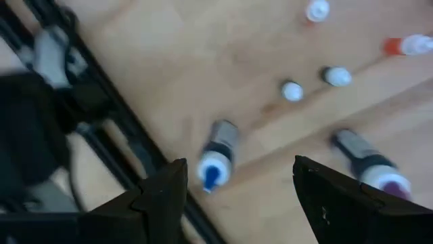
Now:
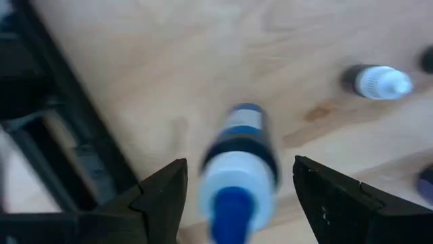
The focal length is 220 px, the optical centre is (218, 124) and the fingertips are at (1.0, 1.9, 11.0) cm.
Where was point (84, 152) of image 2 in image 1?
[131, 142]
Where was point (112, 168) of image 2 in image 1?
[150, 151]
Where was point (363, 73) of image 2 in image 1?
[283, 87]
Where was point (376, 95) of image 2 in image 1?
[291, 98]
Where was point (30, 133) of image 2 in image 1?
[96, 133]
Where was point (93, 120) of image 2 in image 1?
[135, 123]
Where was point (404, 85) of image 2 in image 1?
[301, 94]
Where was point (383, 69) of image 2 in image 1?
[293, 85]
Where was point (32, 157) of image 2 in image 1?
[97, 148]
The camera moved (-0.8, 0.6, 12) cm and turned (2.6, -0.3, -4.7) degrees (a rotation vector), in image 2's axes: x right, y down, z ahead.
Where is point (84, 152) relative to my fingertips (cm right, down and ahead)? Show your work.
Match in image 1: (131, 142)
Lens distortion: small
With the camera's turn undone = (131, 142) rotated by (-2.6, 0.3, 4.7) degrees = (130, 145)
Parallax in x = 130 - 84 = 46 px
Pixels from centre = 130 - 218 = -88 px
Depth = (focal length · move right - pixels from centre · move ahead) / parallax = (220 · (-0.8) - (-88) · 12) / 46 = (-176 - (-1056)) / 46 = 880 / 46 = 19.1 cm
Right of the camera ≈ -11.8 cm
Down from the camera ≈ 2.5 cm
From the fingertips = (right, down, depth) - fingertips = (-11.8, 2.5, 19.1) - (1.0, 1.9, 11.0) = (-12.8, 0.6, 8.1) cm
Is that point where the fingertips would close? no
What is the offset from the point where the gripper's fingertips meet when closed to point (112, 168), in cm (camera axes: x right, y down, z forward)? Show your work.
Match in image 1: (150, 151)
Lens distortion: small
With the camera's turn undone = (150, 151) rotated by (-2.6, 0.3, 4.7) degrees = (148, 155)
Parallax in x = 148 - 112 = 36 px
Pixels from centre = 148 - 218 = -70 px
Depth = (focal length · move right - pixels from centre · move ahead) / parallax = (220 · (-0.8) - (-70) · 12) / 36 = (-176 - (-840)) / 36 = 664 / 36 = 18.4 cm
Right of the camera = (x - centre x) · depth / focal length = (112 - 218) · 18.4 / 220 = -8.9 cm
Down from the camera = (y - centre y) · depth / focal length = (168 - 124) · 18.4 / 220 = 3.7 cm
From the fingertips = (right, down, depth) - fingertips = (-8.9, 3.7, 18.4) - (1.0, 1.9, 11.0) = (-9.9, 1.8, 7.4) cm
Is that point where the fingertips would close? no
